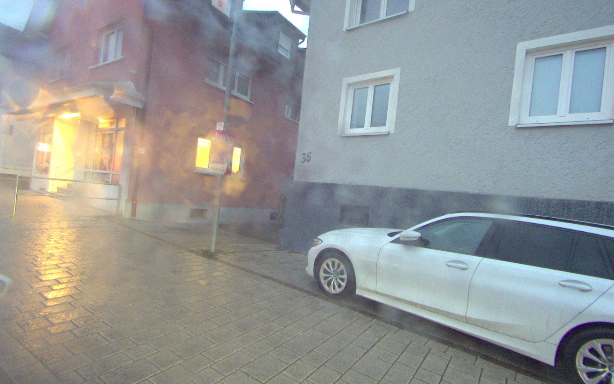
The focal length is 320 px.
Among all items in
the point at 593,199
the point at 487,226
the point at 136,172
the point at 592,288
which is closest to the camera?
the point at 592,288

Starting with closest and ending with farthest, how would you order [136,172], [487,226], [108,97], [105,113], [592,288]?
[592,288] < [487,226] < [108,97] < [136,172] < [105,113]

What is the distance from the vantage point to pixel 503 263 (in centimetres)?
313

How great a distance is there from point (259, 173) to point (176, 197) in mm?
4154

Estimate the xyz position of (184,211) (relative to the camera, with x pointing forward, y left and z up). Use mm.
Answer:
(11256, 4427, -369)

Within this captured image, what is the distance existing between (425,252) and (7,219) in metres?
9.00

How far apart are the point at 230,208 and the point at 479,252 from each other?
1099 centimetres

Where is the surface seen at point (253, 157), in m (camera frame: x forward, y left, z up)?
(13.77, 2.40, 1.82)

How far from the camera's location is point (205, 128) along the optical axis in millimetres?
11661

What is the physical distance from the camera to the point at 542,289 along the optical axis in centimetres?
288

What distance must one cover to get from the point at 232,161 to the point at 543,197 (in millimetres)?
5529

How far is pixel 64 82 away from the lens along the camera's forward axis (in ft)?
42.4

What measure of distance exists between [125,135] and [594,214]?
11.1 metres

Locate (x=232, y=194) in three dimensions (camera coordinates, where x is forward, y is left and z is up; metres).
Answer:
(12.99, 3.14, 0.23)

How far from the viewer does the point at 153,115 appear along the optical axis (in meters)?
10.0

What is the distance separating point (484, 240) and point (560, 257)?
0.63 meters

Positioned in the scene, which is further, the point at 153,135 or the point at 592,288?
the point at 153,135

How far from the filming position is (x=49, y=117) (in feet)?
38.2

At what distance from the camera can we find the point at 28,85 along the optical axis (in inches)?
678

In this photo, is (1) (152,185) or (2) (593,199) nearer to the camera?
(2) (593,199)

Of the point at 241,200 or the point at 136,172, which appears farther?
the point at 241,200

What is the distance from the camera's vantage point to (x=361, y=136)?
680cm

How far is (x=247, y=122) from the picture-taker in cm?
1331
